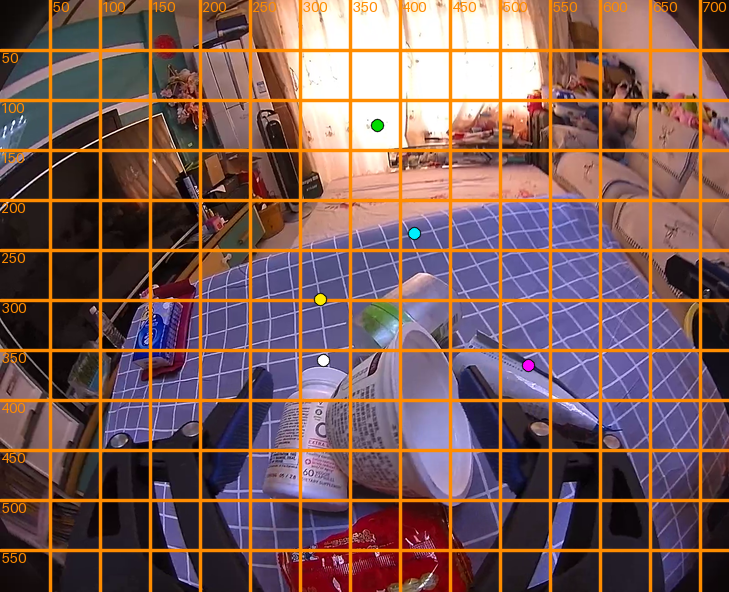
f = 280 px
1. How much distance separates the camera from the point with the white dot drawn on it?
About 22.1 centimetres
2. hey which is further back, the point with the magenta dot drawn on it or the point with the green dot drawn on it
The point with the green dot drawn on it
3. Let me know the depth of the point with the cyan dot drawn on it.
About 29.2 centimetres
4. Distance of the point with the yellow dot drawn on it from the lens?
About 27.0 centimetres
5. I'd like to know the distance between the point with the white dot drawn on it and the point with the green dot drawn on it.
About 256.7 centimetres
